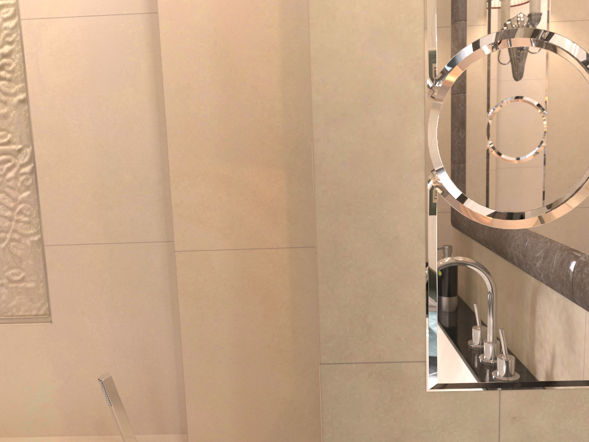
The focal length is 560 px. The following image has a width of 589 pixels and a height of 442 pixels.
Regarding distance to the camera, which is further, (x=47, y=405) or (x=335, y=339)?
(x=47, y=405)

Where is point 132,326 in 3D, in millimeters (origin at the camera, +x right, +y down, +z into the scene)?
(-485, 314, 1660)

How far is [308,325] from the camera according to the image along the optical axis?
1489 mm

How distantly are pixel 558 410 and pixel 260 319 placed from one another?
892 millimetres

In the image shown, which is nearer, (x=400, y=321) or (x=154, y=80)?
(x=400, y=321)

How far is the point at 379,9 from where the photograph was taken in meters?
0.64

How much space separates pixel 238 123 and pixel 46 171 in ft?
2.00

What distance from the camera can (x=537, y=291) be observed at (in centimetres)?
68

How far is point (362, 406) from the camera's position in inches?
28.0

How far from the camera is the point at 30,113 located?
5.17 feet

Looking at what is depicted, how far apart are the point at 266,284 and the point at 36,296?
0.74 m

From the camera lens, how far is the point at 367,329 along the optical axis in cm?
70

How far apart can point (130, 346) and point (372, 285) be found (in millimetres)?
1183

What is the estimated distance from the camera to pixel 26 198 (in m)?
1.64

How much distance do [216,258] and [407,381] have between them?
2.77ft

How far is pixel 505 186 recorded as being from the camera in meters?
0.66

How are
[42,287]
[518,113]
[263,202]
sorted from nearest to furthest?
[518,113] → [263,202] → [42,287]

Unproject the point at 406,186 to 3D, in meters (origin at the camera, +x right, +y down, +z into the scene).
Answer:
(0.13, -0.04, 0.67)

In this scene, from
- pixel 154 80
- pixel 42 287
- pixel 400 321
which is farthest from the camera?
pixel 42 287

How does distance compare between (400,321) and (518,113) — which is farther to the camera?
(400,321)

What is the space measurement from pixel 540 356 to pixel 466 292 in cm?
12

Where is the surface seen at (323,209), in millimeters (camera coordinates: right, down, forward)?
(35, -14, 676)

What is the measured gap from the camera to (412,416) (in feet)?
2.34
